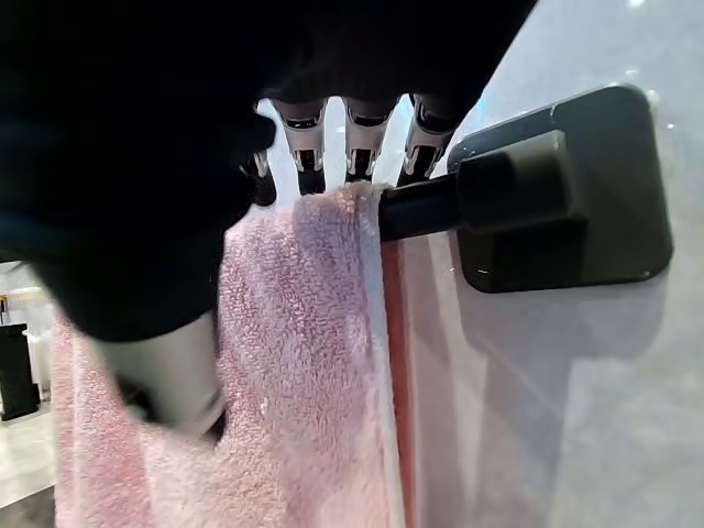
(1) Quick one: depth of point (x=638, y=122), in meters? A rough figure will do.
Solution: Point (x=638, y=122) sits 0.16 m from the camera.
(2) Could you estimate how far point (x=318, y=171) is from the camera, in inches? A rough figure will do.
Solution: The distance from the camera to point (x=318, y=171) is 6 in.
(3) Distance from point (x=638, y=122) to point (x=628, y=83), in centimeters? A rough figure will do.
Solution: Measured in 3D, the distance from point (x=628, y=83) to point (x=638, y=122) is 2 cm.
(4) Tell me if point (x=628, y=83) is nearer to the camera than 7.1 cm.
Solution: no
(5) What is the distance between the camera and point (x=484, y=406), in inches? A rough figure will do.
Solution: From the lens, point (x=484, y=406) is about 8 in away.
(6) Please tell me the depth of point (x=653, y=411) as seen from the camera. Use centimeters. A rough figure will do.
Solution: From the lens, point (x=653, y=411) is about 16 cm away.
